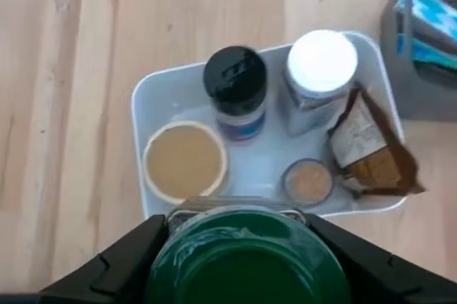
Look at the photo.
For alignment with the bin seen at 152,92, how much vertical motion in the tool frame does the gripper need?
Up: 1.9 centimeters
If the gripper were to line up with the bin seen at 152,92, would it shift left or right?
Left
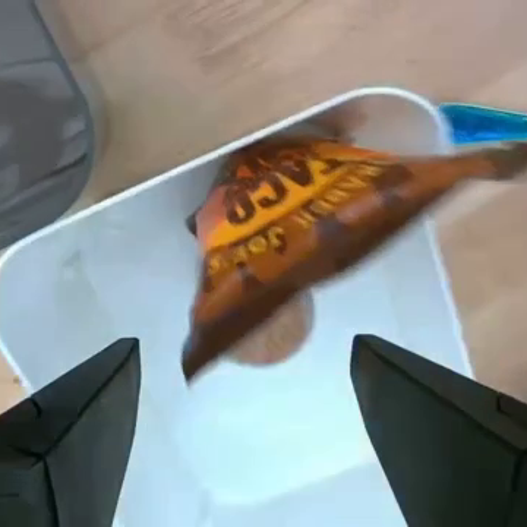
For alignment with the orange-brown snack packet seen at 300,220, how much vertical motion in the tool frame does the gripper need?
Up: 3.0 centimeters
If the gripper were to line up with the orange-brown snack packet seen at 300,220, would it shift left or right?
Right
